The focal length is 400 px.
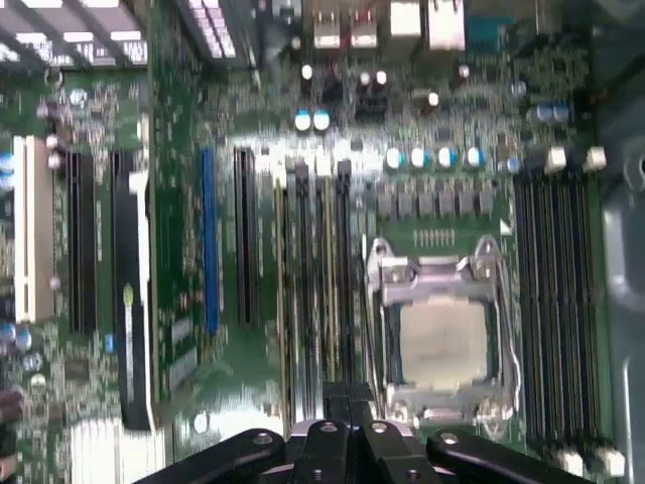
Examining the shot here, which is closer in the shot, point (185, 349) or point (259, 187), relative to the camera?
point (185, 349)

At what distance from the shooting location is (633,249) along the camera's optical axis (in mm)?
198

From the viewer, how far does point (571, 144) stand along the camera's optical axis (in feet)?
0.69

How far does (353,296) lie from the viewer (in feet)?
0.67

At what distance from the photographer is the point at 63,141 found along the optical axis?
198 millimetres

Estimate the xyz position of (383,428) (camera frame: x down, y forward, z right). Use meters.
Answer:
(0.053, 0.117, 0.018)

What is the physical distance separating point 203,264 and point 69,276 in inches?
2.70

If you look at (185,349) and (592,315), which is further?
(592,315)

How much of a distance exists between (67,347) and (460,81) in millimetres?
242

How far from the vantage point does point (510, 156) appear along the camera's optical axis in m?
0.21

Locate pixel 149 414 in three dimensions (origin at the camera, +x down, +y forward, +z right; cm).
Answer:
(5.6, 13.2, -5.8)

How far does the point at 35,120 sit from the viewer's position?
20.1 cm

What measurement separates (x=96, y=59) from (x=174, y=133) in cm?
8.4

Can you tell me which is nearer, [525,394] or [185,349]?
[185,349]

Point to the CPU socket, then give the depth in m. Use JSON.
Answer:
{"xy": [439, 338], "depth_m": 0.198}

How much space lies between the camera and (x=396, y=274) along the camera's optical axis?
202 mm

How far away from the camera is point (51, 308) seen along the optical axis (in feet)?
0.64

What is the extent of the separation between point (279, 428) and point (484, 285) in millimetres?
126
